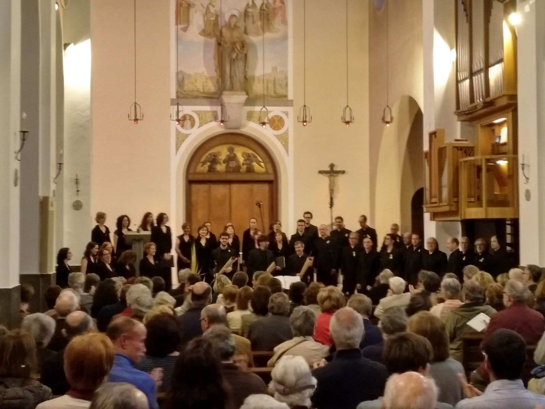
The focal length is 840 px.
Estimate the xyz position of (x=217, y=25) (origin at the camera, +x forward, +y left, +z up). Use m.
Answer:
(18.61, 1.21, 3.96)

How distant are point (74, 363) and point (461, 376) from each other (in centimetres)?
198

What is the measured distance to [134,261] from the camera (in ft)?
35.8

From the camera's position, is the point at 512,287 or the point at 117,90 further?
the point at 117,90

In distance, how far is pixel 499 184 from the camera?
12.3m

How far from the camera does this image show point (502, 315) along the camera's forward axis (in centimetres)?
588

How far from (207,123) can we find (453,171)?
7.39 metres

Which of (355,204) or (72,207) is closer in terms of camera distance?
(72,207)

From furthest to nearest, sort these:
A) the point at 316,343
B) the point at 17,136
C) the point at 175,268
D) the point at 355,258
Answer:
the point at 175,268 > the point at 355,258 > the point at 17,136 > the point at 316,343

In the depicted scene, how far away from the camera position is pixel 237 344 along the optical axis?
4703mm

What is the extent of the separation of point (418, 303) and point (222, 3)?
43.9 feet

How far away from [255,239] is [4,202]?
7090 mm

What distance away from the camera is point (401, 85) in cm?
1711

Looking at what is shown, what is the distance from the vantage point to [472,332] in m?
6.16

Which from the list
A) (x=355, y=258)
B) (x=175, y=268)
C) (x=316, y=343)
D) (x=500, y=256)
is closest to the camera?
(x=316, y=343)

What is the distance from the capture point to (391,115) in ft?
56.4

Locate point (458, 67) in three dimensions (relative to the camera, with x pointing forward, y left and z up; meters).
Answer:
(13.54, -2.99, 2.20)

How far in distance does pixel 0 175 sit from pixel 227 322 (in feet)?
13.0

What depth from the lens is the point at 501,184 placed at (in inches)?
484

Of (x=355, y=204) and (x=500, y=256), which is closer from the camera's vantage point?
(x=500, y=256)

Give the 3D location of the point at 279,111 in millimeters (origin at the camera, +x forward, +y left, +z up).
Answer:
(18906, -157, 2083)

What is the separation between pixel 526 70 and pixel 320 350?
680cm

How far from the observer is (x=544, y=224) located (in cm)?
1066
